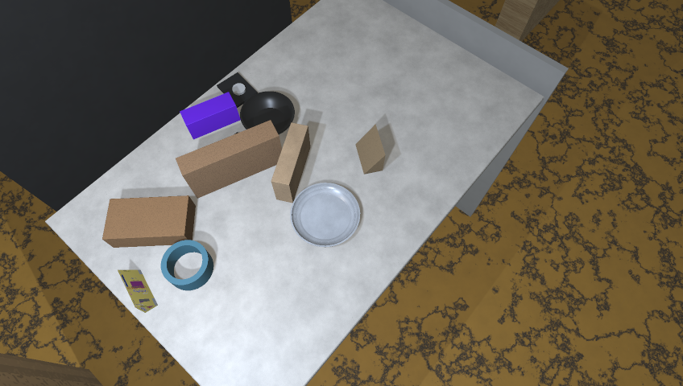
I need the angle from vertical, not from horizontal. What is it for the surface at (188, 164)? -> 90°
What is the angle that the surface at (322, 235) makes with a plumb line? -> 89°
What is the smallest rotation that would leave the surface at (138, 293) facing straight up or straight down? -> 61°
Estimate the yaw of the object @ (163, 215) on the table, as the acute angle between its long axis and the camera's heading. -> 87°
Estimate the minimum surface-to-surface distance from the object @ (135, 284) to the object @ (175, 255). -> 1.8 in
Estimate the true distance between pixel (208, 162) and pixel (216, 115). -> 7.2 in
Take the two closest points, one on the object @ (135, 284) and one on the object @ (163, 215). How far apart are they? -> 2.1 in
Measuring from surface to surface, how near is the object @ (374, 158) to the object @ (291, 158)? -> 4.5 in
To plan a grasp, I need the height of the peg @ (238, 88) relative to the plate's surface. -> 0.3 in
